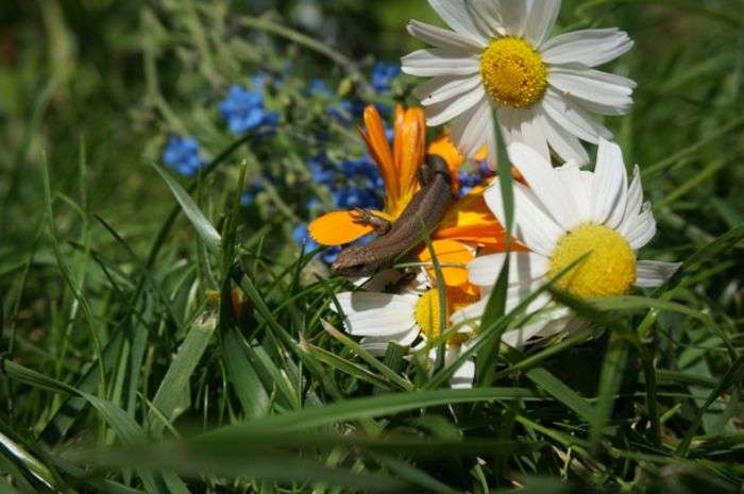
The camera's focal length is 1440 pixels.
Compute the depth of the orange flower seen at (x=402, y=190) in camera coordinates. Report lengths in cm.
30.7
At what distance from the camera does the blade of grass in foreground seen at (x=376, y=407) appear? Report lengths in cm.
24.9
does the spot at (x=118, y=249) sit closer to the lens than the yellow pollen disc seen at (x=596, y=262) does
Return a boolean.
false
